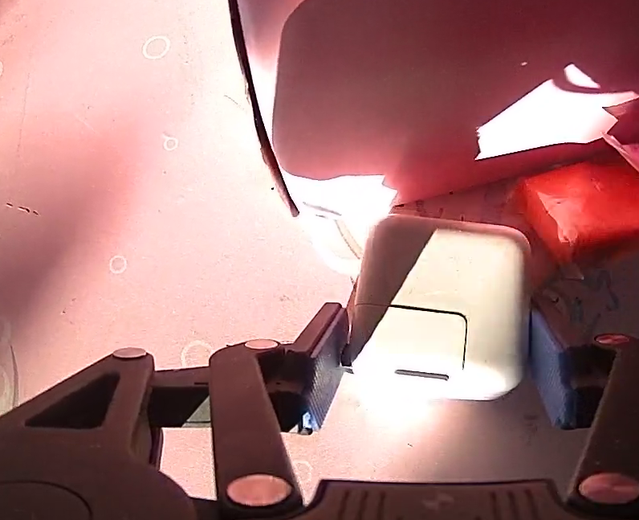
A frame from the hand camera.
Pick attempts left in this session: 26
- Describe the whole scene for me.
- A dark gripper with two jaws is positioned around a white block with rounded corners on a pale, pinkish surface. Behind the block is a large pinkish object, with a bright red item to the right. Strong light makes bright patches and sharp shadows across the scene.
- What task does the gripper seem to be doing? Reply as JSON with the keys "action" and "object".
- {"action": "grasping", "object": "white rounded block"}
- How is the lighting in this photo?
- The lighting is harsh and uneven, with some overexposed bright patches and strong shadows.
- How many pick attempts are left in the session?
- 26 pick attempts
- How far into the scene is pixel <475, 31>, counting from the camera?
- About 10.7 cm.
